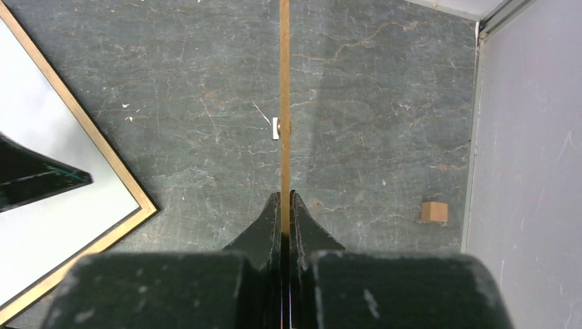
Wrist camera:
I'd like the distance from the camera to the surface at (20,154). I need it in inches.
11.3 in

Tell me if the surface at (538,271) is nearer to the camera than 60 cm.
Yep

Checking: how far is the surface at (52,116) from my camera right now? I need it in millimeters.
463 mm

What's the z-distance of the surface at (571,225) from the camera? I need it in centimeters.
37.1 cm

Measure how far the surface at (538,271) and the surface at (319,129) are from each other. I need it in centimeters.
37.0 cm

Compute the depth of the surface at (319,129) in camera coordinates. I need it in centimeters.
51.5 cm

